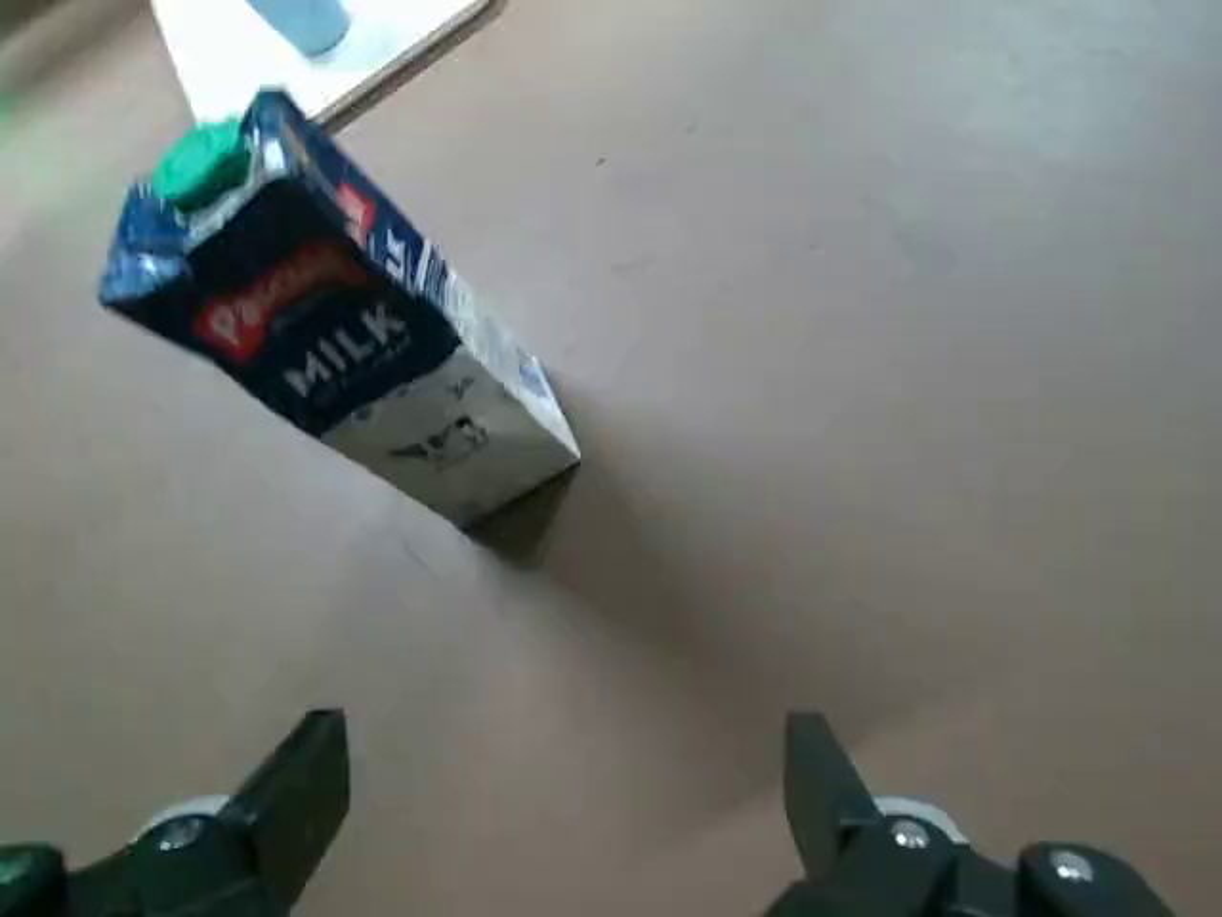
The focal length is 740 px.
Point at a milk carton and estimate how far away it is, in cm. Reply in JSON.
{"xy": [344, 363], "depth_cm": 25.6}
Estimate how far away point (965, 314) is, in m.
0.33
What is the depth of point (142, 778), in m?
0.37
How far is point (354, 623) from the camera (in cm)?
37.0
